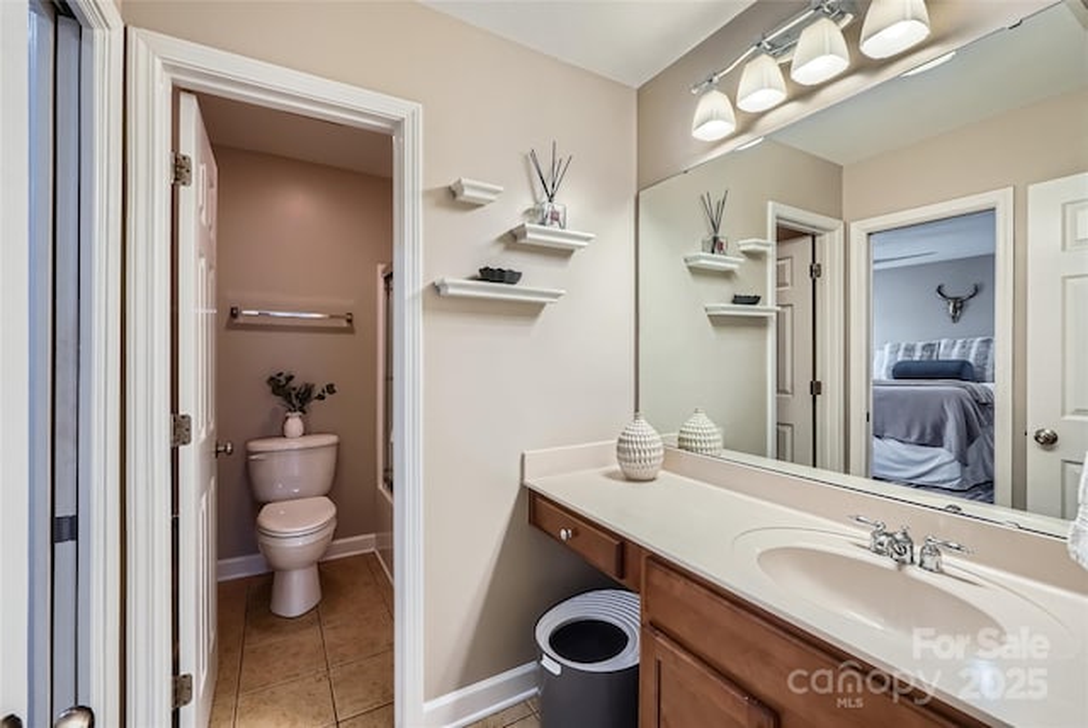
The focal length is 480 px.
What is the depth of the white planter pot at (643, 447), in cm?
176.3
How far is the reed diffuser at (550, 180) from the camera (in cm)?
183.3
